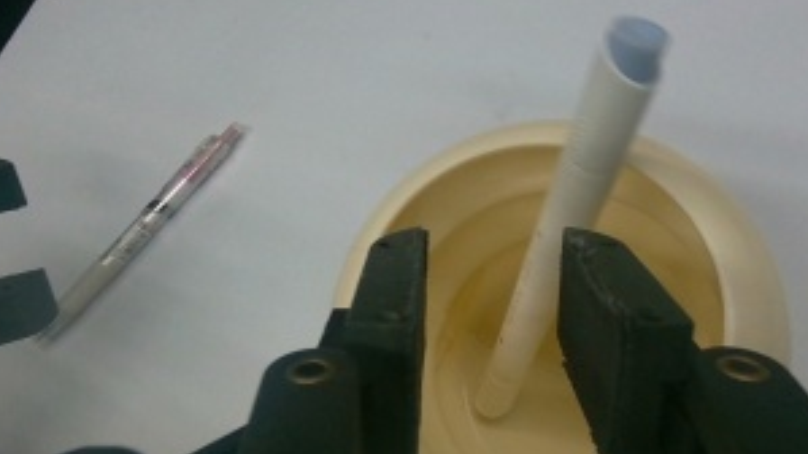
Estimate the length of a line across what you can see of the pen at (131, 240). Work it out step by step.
Physical size ≈ 15.1 cm
Edges: (39, 342), (237, 124)
Size in pixels = sqrt((237 - 39)^2 + (342 - 124)^2) = 294 px
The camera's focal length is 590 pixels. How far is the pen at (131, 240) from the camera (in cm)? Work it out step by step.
Distance from the camera = focal length * physical size / size in pixels = 590 * 15.1 / 294 = 30.3 cm
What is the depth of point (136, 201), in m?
0.316
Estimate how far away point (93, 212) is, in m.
0.324
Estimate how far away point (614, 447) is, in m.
0.078
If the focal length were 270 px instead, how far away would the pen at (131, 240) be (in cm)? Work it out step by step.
Distance from the camera = focal length * physical size / size in pixels = 270 * 15.1 / 294 = 13.9 cm
